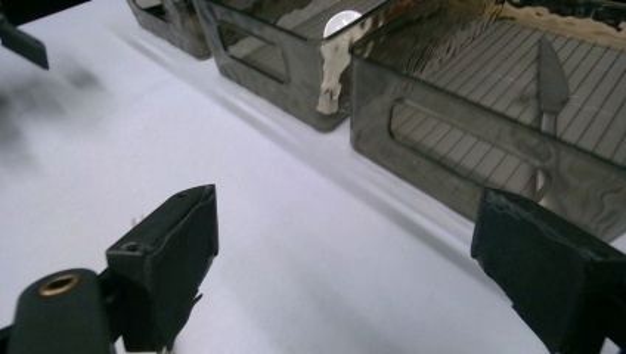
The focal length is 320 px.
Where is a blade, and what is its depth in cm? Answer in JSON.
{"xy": [552, 80], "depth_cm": 26.1}
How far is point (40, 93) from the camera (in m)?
0.332
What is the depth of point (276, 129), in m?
0.259
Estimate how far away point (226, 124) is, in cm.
26.9
